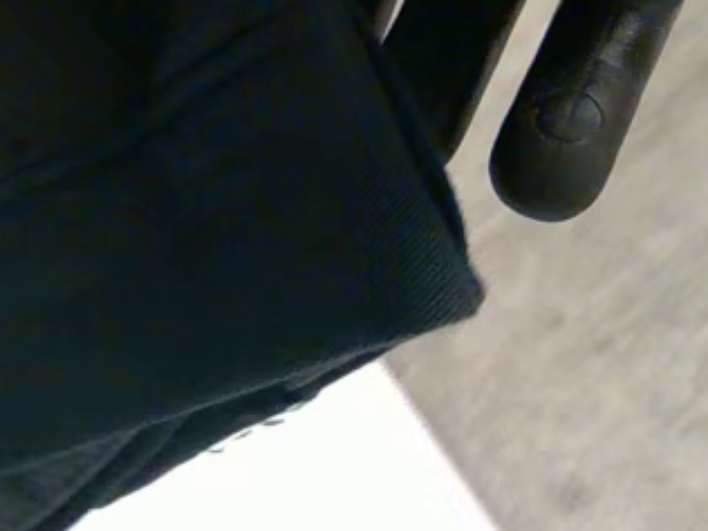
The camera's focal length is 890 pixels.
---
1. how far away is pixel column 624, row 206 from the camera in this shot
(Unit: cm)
By my estimate, pixel column 624, row 206 is 71 centimeters from the camera.
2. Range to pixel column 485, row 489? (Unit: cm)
From the lens, pixel column 485, row 489 is about 77 centimeters away.
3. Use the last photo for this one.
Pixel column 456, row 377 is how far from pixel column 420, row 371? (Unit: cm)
Straight-line distance, pixel column 420, row 371 to pixel column 456, row 377: 3 centimeters.
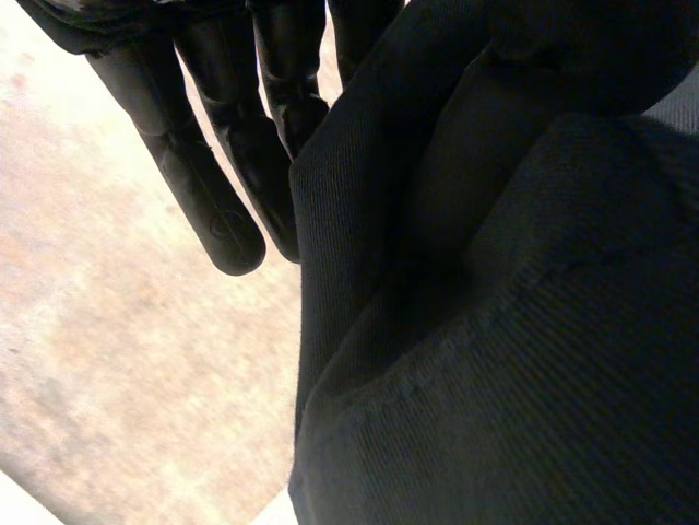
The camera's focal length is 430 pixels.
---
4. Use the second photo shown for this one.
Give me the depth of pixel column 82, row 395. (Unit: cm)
Seen from the camera, pixel column 82, row 395 lies at a depth of 66 centimeters.
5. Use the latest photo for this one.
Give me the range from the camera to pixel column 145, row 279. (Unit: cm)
The distance from the camera to pixel column 145, row 279 is 69 centimeters.
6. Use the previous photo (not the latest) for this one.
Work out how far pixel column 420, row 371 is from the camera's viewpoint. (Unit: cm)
From the lens, pixel column 420, row 371 is about 79 centimeters away.
